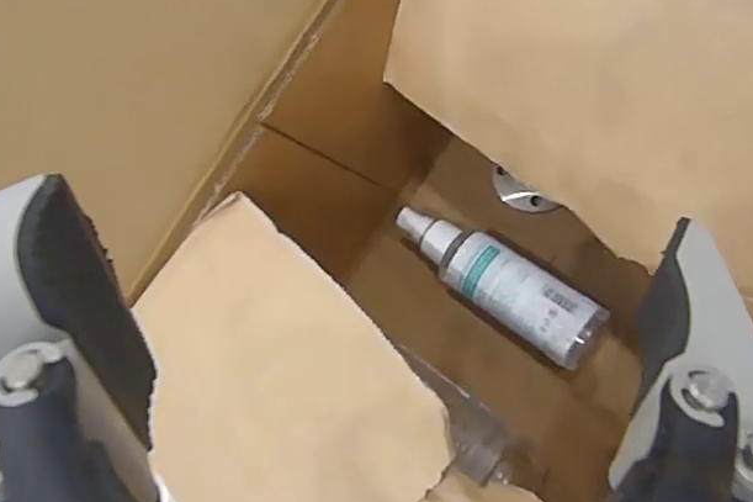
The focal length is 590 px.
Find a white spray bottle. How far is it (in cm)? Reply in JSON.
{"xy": [507, 284], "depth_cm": 32.2}
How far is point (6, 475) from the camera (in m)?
0.07
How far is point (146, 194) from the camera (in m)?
0.28
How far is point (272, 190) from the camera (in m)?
0.32
